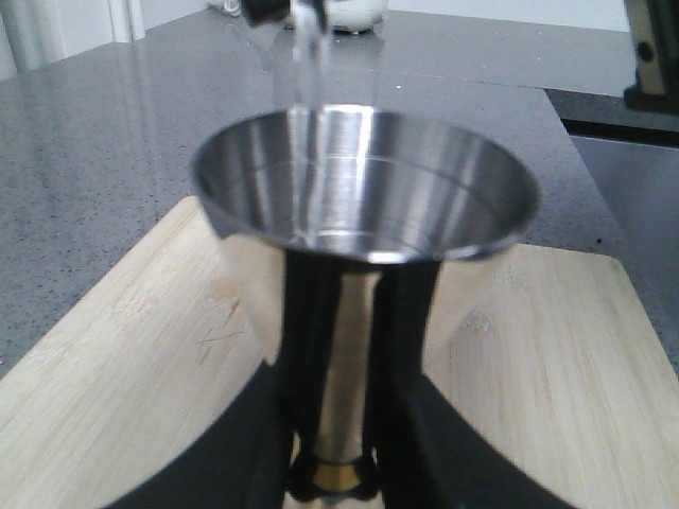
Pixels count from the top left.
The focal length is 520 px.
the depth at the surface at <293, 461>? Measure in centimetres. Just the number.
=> 9.4
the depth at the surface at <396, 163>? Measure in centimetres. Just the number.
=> 9.3
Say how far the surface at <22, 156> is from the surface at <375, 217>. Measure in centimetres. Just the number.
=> 42.9
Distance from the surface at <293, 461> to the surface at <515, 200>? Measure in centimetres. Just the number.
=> 6.0
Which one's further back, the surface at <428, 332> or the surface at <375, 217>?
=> surface at <375, 217>
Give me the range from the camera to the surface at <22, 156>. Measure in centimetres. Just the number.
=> 42.9
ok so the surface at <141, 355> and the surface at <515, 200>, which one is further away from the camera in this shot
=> surface at <141, 355>
